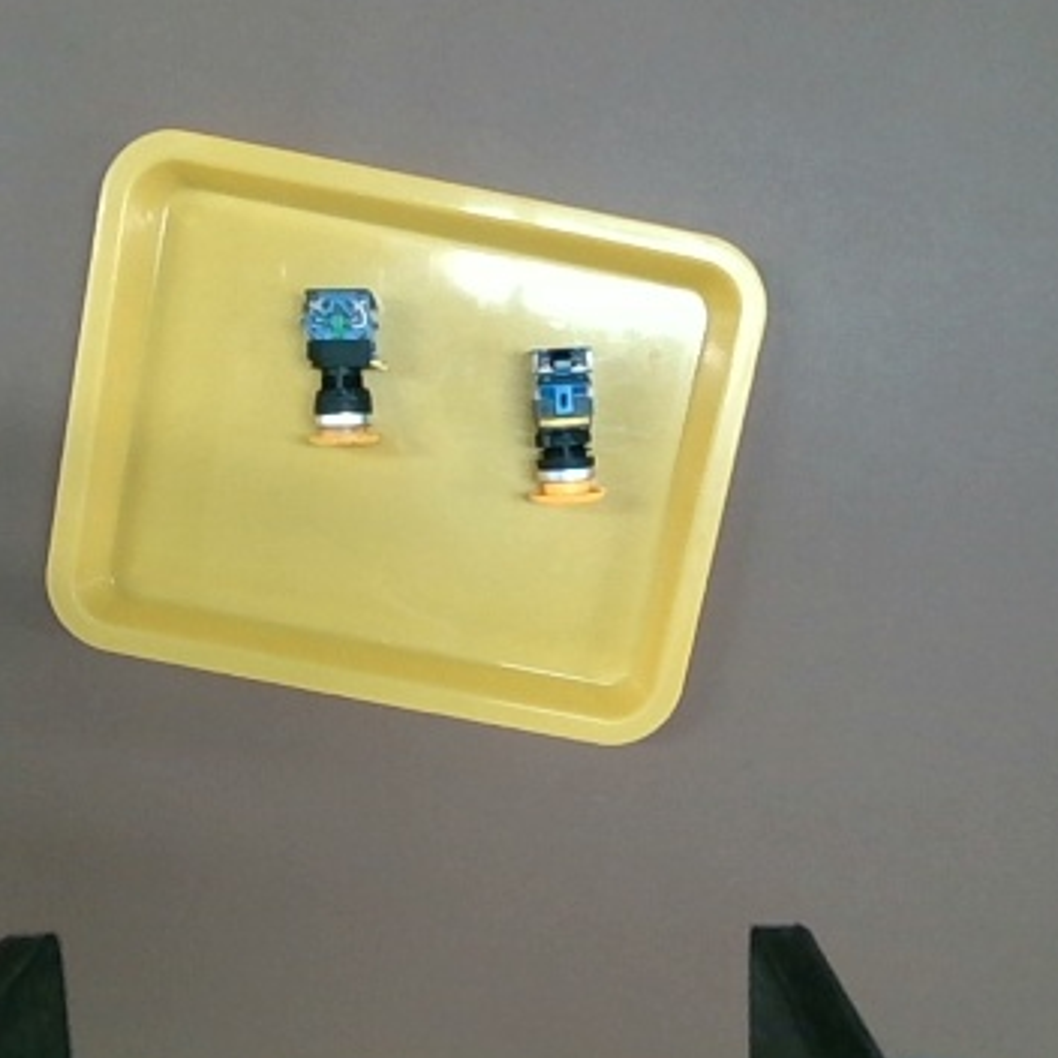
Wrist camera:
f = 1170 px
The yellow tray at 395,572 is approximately 0.332 metres in width.
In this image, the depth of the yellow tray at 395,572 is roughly 0.624 metres.
